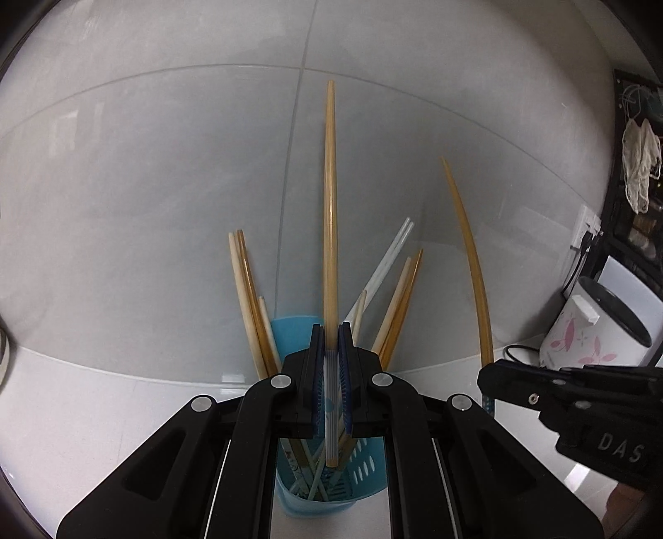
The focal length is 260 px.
- Looking at this photo, is pixel column 147, row 321 or pixel column 354, row 141 farther from where the picture was taken?
- Pixel column 147, row 321
- Looking at this photo, is pixel column 225, row 328 or pixel column 370, row 197 farther from where the picture was taken?
- Pixel column 225, row 328
- Looking at this photo, is pixel column 231, row 386 or pixel column 336, row 113 farther from where the picture was taken?
- Pixel column 231, row 386
- If I'm looking through this camera, how far away is pixel column 191, row 99?
- 134 mm
- Next, the distance between pixel column 225, row 328 and pixel column 336, row 113.
- 225 mm
- Measure the straight-line distance from pixel column 354, row 141 to pixel column 370, row 197.
- 50 mm
